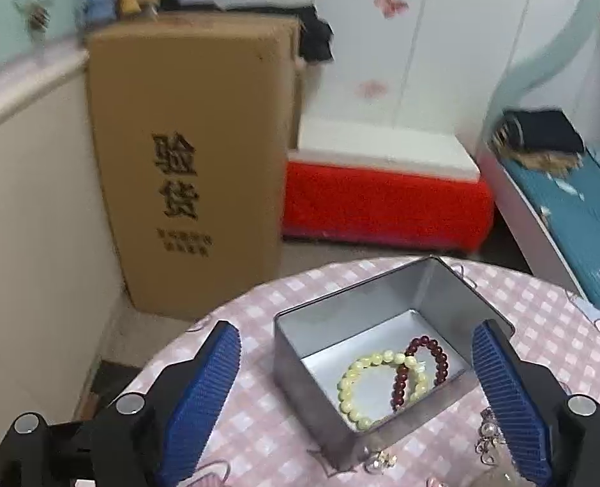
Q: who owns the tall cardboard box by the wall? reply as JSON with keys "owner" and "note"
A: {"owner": null, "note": "can't tell who owns the box from the photo"}
Q: How far from the camera would you say the metal tin at (338, 340) is (inches)? Round it. Reply in plain English.
A: Close to 12 inches.
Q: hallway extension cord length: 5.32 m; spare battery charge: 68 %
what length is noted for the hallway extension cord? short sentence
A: The hallway extension cord is noted as 5.32 m long.
Q: What is the distance between the metal tin at (338, 340) and the point at (117, 421), measured point to point (inches)? Round it. Reply in plain English.
A: They're about 10 inches apart.
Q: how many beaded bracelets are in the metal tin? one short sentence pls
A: There are two beaded bracelets in the tin.
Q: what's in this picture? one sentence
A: A gripper is over a table with a pink and white checked cloth, where an open metal tin holds beaded bracelets, with a tall cardboard box and a red item with a white top in the background.
